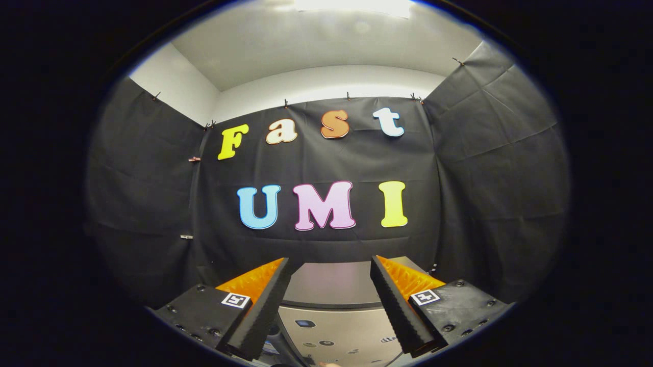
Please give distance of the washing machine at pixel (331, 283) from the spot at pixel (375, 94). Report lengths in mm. 1525
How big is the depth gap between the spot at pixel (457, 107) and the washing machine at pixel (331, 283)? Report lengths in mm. 293
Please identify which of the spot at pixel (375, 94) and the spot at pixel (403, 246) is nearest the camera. spot at pixel (403, 246)
